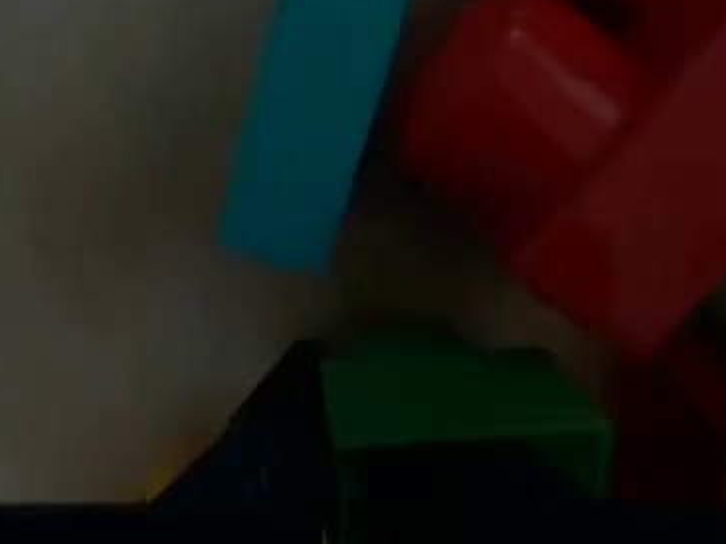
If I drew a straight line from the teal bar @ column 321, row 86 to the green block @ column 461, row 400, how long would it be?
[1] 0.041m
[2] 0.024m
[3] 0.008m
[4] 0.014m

1

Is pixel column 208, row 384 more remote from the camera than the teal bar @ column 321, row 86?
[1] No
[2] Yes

2

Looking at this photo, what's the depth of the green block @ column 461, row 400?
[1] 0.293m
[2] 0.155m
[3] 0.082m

3

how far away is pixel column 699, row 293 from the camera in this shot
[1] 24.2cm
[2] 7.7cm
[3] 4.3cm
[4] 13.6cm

2

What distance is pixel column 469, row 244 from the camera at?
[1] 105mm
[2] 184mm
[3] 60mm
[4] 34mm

1

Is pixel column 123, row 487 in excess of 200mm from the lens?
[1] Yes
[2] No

2

